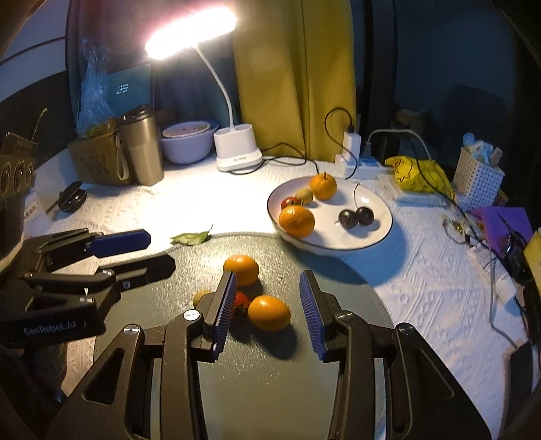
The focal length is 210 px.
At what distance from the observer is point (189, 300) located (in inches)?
7.73

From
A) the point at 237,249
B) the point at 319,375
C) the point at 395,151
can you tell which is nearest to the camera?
the point at 319,375

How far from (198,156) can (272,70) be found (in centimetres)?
25.3

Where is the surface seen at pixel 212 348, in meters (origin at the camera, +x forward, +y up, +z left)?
(0.062, -0.045, 0.020)

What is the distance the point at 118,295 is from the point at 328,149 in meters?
0.46

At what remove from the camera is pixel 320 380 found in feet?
0.43

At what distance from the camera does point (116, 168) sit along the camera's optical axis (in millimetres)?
343

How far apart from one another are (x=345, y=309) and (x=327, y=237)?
0.328ft

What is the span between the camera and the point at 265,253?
24.8cm

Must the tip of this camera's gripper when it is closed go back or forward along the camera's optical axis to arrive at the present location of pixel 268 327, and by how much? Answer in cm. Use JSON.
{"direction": "forward", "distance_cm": 3.0}

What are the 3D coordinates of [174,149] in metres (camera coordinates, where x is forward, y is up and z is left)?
(0.404, 0.157, 0.204)

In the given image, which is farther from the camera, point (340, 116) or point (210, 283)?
point (340, 116)

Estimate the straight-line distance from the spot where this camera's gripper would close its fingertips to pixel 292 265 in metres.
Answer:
0.11

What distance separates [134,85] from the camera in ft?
1.25

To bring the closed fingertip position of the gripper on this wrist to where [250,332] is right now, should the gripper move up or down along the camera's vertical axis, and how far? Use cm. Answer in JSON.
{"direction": "down", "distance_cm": 6.4}

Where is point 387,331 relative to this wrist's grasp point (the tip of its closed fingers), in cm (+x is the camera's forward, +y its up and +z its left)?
(-6.4, -0.8, -4.7)

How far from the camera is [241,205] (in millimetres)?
329

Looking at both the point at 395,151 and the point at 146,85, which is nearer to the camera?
the point at 395,151

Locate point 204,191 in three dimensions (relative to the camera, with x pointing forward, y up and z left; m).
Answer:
(0.365, 0.054, 0.116)

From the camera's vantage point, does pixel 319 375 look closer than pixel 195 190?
Yes

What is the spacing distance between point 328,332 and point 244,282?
0.448 ft

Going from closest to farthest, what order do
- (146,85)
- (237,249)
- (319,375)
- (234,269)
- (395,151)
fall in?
(319,375) → (234,269) → (237,249) → (395,151) → (146,85)

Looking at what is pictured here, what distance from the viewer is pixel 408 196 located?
30.8 centimetres

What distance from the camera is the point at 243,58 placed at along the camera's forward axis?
13.12 inches

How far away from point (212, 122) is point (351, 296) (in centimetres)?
47.9

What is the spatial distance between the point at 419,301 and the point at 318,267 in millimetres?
130

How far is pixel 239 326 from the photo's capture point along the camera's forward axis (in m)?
0.17
